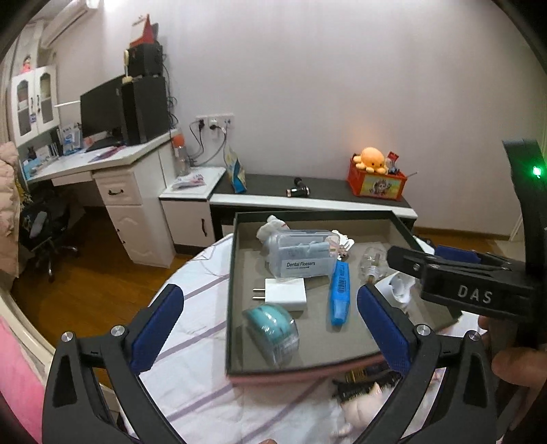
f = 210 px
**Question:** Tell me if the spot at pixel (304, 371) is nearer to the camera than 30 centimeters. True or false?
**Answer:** True

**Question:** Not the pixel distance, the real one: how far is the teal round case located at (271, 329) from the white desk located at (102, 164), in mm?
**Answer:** 1077 millimeters

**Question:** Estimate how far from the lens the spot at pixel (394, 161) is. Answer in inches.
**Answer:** 45 inches

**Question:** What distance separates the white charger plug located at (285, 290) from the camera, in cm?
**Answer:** 25 centimeters

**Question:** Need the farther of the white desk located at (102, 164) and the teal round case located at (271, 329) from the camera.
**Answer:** The white desk

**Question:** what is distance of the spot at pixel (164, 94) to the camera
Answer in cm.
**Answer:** 96 centimeters

